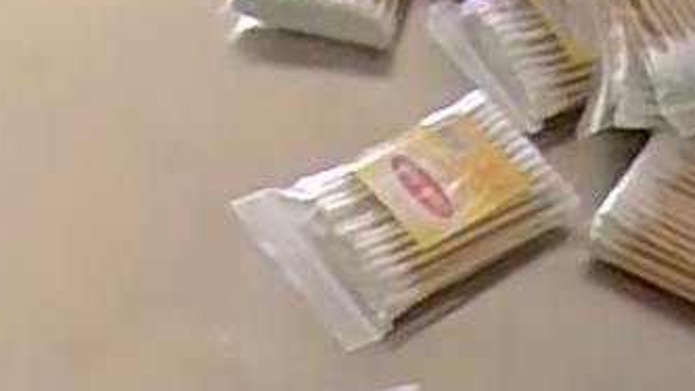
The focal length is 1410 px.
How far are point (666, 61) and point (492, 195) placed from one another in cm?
7.0

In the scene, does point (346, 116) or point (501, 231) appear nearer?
point (501, 231)

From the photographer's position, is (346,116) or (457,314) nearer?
(457,314)

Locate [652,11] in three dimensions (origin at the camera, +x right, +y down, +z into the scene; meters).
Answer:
(0.099, -0.060, 0.451)

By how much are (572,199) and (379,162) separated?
64 millimetres

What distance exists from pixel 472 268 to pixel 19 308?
0.137 metres

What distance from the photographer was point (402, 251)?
1.428 feet

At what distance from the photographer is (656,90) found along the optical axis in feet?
1.445

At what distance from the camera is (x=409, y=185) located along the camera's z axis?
0.449m

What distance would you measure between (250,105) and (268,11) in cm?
5.3

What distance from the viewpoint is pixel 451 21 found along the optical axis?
512 mm

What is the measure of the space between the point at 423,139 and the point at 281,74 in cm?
9.1

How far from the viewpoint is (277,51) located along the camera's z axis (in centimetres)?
52.8

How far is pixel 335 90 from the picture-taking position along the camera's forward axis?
20.96 inches

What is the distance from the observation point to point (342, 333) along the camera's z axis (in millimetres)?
418

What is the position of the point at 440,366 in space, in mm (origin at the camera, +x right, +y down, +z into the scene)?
(30, 55, 452)

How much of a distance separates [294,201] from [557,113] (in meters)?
0.101

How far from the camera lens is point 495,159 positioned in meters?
0.459

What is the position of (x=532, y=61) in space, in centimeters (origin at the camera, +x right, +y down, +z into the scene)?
(6.5, -4.7, 49.4)

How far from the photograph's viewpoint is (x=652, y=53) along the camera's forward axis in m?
0.443
